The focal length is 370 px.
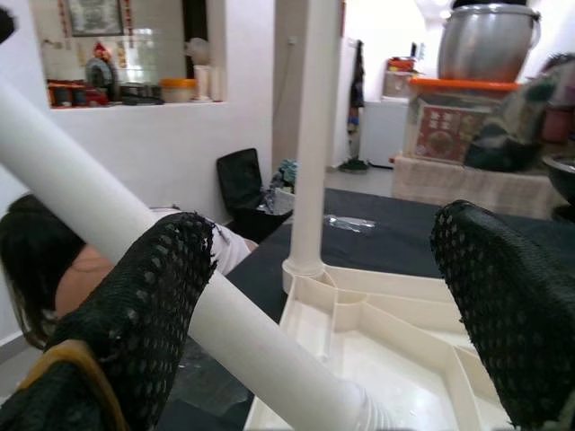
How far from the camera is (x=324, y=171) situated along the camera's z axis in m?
0.420

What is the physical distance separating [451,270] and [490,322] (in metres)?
0.017

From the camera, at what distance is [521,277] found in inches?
2.63

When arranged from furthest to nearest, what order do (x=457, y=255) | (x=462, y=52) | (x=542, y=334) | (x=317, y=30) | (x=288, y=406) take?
(x=462, y=52) → (x=317, y=30) → (x=288, y=406) → (x=457, y=255) → (x=542, y=334)

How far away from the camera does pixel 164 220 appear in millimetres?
91

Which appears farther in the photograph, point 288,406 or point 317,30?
point 317,30

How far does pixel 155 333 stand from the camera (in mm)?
67

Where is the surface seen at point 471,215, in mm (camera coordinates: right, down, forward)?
(44, 1, 86)

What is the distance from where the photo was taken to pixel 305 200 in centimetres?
43.6

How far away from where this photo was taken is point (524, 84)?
3.710ft

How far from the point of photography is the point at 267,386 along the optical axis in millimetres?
211

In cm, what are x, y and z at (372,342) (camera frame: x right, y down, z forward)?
(8.4, 12.8, 35.5)

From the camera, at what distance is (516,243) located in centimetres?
7.2

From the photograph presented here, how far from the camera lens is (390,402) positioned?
297mm

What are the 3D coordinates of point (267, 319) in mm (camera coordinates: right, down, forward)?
(-12, 66, 224)

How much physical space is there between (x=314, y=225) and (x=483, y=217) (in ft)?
1.192

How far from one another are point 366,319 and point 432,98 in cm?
110.6

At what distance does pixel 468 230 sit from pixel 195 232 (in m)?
0.065

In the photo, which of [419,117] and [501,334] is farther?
[419,117]

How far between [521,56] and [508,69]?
5.7cm

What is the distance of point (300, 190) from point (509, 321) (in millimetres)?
371

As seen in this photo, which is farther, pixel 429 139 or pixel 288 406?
pixel 429 139

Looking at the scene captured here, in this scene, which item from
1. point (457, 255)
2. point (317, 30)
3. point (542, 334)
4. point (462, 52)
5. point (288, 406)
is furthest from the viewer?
point (462, 52)
